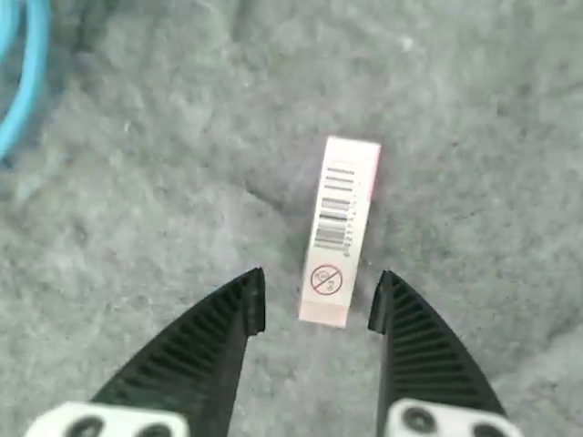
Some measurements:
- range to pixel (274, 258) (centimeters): 14
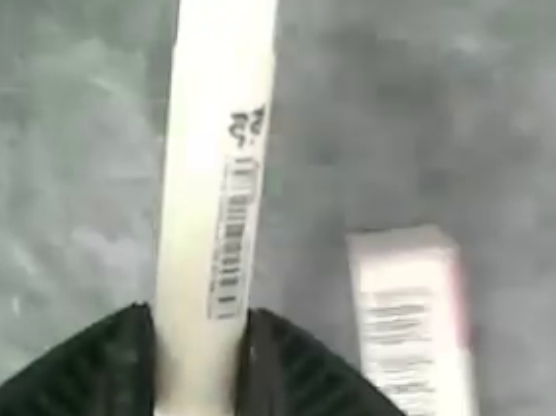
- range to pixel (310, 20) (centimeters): 15
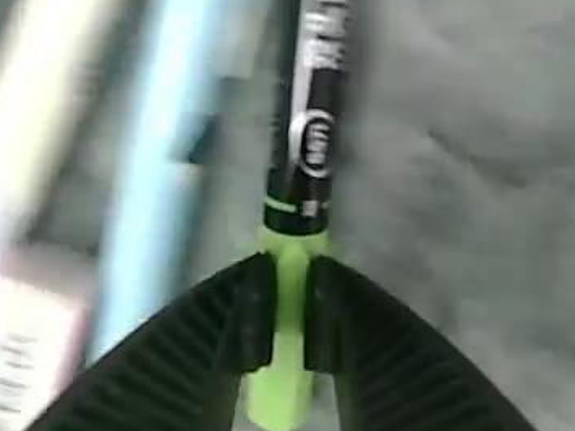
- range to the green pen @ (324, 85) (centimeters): 11
